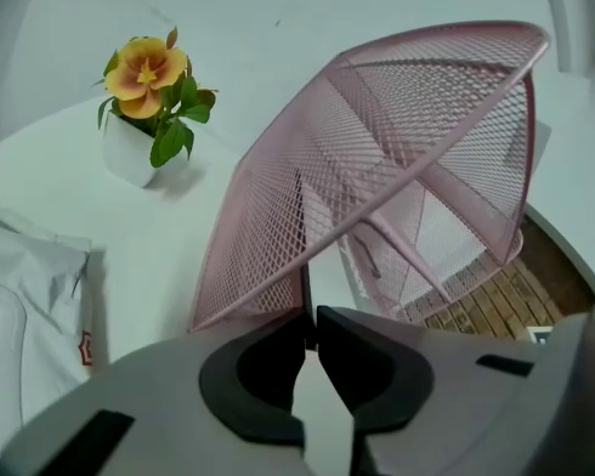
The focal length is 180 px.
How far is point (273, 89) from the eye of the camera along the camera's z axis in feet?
0.925

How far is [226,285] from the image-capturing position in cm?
11.0

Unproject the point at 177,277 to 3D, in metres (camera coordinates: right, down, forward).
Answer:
(-0.105, 0.036, 0.146)

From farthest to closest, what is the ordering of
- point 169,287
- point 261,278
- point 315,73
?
point 315,73 > point 169,287 > point 261,278

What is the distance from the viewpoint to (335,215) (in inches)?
2.45

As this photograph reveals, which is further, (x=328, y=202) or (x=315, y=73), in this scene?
(x=315, y=73)

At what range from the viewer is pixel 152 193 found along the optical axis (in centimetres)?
16.8

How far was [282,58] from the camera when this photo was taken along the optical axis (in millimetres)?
243

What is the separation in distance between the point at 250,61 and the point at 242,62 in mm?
16

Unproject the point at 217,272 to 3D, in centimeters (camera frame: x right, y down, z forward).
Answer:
(-5.9, 2.6, 13.1)

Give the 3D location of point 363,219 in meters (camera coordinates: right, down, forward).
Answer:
(0.021, -0.006, 0.055)

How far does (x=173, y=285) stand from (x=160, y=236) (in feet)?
0.166

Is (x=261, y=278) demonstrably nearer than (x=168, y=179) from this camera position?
Yes

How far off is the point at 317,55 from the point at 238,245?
36.8cm

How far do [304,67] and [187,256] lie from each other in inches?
14.36

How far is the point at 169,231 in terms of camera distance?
16.3 centimetres

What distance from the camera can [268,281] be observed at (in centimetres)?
7.7

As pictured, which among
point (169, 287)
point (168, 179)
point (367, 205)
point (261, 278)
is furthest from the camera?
point (168, 179)

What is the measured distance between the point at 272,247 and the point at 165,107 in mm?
137

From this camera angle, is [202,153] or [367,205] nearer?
[367,205]

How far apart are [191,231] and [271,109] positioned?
11.07 inches

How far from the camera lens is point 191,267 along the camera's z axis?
16.1 cm

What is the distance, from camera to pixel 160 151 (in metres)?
0.114
